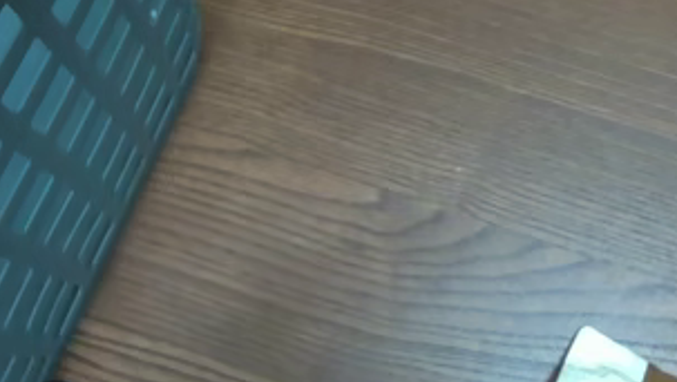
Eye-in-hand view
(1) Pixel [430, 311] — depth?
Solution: approx. 41.8 cm
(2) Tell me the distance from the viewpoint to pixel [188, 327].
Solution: approx. 42.9 cm
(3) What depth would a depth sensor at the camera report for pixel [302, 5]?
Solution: approx. 47.8 cm
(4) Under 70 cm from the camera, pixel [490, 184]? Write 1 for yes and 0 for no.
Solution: 1
